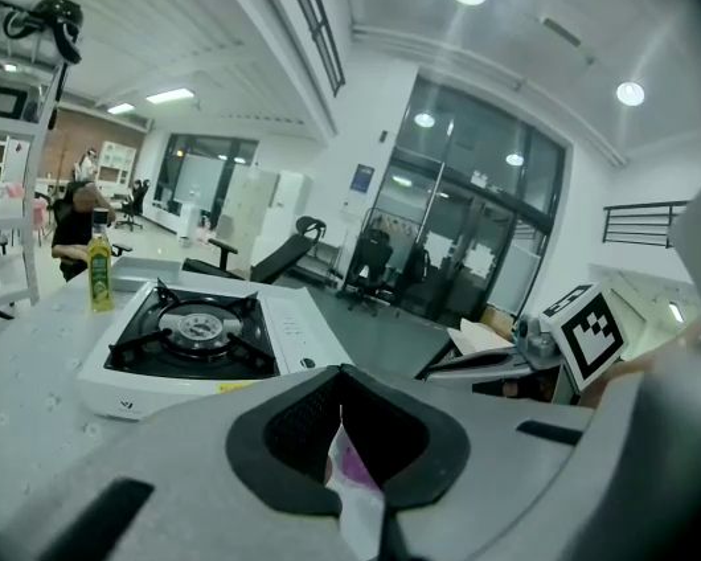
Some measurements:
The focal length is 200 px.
- I'd like the distance from the camera to pixel 446,138. I need it in centimetres. Round it.
- The estimated depth of pixel 446,138 from the camera is 298 cm.
- need distance pixel 347,176 to pixel 359,184
I need it in centimetres. Round it.
- The distance from pixel 347,176 to pixel 359,184 is 24 cm.
- Pixel 347,176 is how far from the camera? I need it in centimetres. Round it.
- The z-distance from the camera to pixel 347,176 is 306 cm.
- is pixel 175,188 more distant from the lens than pixel 388,320
Write 1 for yes and 0 for no.
- 1
- Straight-line distance, pixel 388,320 to pixel 413,338? I need it in centimetres. Round it.
- The vector from pixel 388,320 to pixel 413,338 has a length of 45 cm.
- From this vantage point, how far off is pixel 413,338? I need it in centimetres. Round it.
- Pixel 413,338 appears at a camera distance of 271 cm.
- What distance is there between pixel 175,188 and pixel 446,138? I need it in centimetres. Round it.
- Going straight from pixel 175,188 to pixel 446,138 covers 619 cm.
